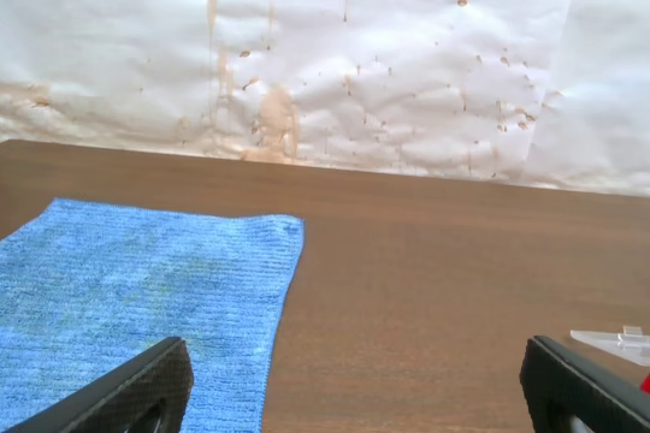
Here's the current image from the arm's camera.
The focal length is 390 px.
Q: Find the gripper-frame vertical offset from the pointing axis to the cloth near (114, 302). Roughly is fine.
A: Down 14cm.
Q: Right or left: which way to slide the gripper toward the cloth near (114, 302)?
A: Left.
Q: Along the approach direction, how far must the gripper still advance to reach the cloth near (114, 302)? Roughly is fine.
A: Approximately 18cm.
